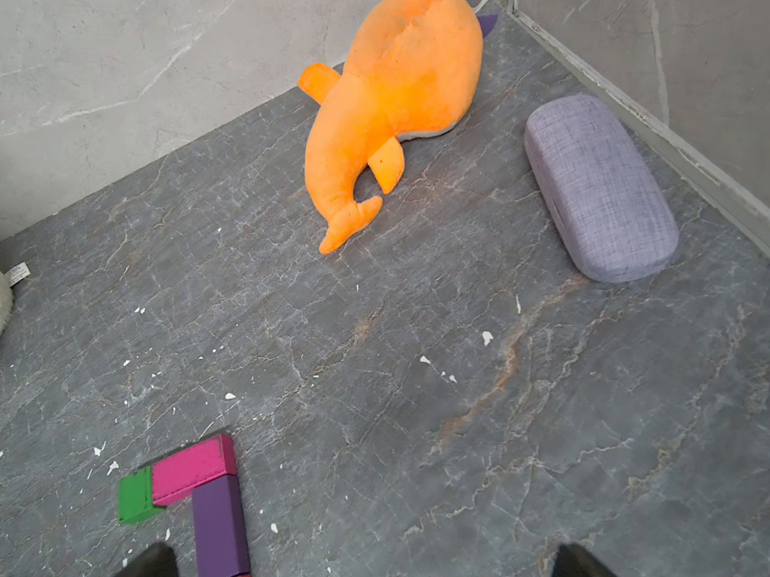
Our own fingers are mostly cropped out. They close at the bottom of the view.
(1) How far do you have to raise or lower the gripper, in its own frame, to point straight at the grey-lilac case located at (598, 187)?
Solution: up: 57 mm
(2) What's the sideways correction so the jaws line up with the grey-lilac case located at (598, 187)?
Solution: right: 153 mm
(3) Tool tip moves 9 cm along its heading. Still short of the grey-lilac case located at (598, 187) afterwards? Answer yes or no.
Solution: yes
